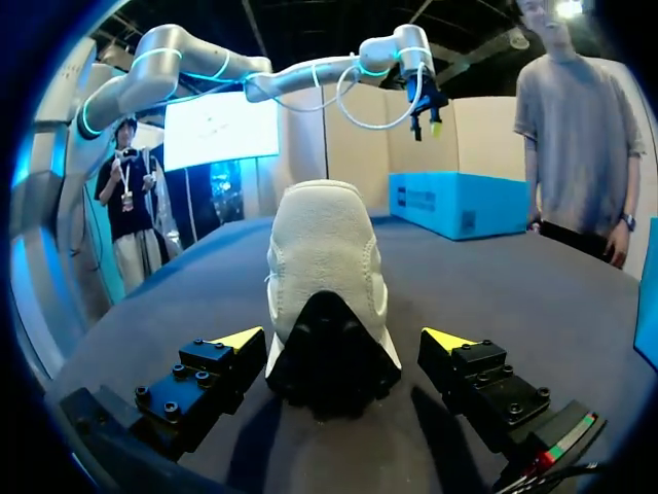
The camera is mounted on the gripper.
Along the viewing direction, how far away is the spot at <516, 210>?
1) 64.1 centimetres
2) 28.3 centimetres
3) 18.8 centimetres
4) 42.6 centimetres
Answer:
4) 42.6 centimetres
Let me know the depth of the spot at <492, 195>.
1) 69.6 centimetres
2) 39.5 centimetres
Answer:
2) 39.5 centimetres
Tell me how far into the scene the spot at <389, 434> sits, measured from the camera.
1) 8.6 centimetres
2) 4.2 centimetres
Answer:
1) 8.6 centimetres
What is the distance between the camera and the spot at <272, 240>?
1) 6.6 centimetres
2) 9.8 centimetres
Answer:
2) 9.8 centimetres
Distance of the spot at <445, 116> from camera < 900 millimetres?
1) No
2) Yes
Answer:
1) No
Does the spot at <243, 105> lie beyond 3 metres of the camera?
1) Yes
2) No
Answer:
2) No
